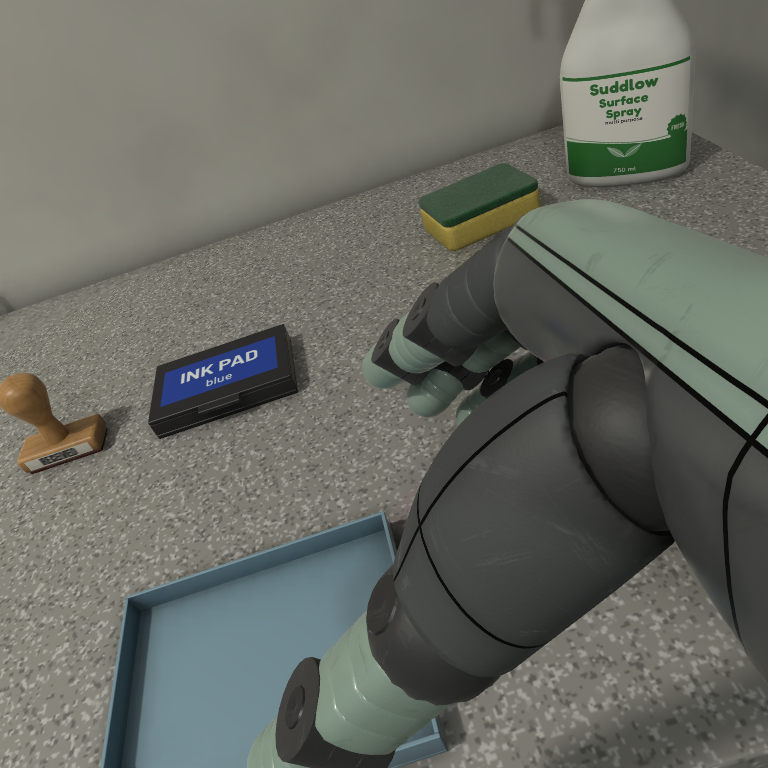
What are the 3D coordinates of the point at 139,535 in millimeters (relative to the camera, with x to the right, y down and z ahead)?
(-156, 97, 403)

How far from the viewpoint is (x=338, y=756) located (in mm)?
134

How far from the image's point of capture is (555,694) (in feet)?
0.880

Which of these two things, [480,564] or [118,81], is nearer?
[480,564]

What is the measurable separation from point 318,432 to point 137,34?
43.2cm

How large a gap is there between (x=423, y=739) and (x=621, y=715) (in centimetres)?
8.1

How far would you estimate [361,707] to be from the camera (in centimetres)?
12.3

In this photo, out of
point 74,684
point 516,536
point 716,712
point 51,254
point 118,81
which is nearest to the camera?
point 516,536

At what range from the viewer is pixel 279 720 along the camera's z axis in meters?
0.146

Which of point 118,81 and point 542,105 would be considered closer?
point 118,81

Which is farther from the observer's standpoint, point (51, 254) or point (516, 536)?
point (51, 254)

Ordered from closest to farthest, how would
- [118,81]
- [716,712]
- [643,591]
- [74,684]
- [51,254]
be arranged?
1. [716,712]
2. [643,591]
3. [74,684]
4. [118,81]
5. [51,254]

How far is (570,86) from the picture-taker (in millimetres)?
534

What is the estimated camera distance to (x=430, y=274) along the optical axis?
54.7 centimetres

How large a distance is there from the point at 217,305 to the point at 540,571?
552 mm

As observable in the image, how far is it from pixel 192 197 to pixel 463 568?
66.9 centimetres

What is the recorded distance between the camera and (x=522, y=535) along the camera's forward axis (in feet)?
0.307

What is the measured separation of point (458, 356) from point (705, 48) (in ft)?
2.289

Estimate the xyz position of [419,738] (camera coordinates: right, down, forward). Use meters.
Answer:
(0.015, 0.150, 0.267)

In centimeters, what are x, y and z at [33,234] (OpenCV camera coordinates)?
(-37.7, -16.1, 67.9)

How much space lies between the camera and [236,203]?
2.298 feet

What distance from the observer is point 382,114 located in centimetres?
67.3

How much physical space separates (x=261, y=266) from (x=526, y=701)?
1.604ft
